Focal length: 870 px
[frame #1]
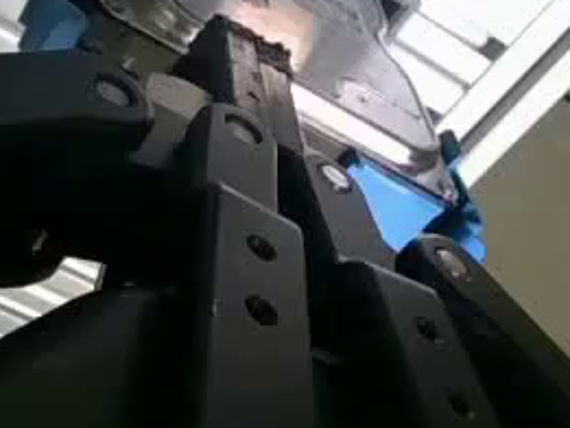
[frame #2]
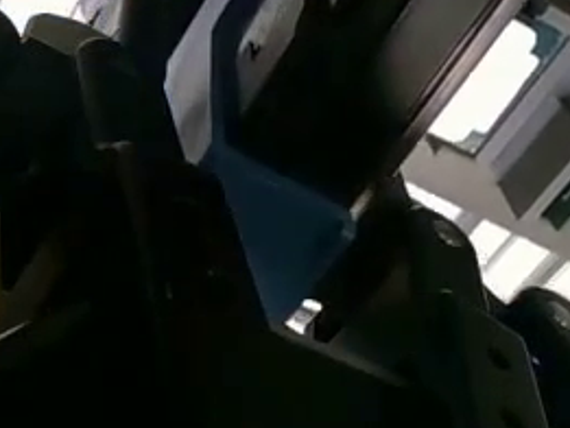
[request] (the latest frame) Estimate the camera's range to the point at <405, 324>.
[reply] 108 mm
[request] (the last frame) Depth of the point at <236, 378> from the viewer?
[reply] 77 mm
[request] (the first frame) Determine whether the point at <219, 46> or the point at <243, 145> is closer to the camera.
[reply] the point at <243, 145>
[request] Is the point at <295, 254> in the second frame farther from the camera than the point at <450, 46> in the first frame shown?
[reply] no
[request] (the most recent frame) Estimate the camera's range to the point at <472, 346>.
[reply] 99 mm
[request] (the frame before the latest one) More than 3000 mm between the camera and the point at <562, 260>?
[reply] no
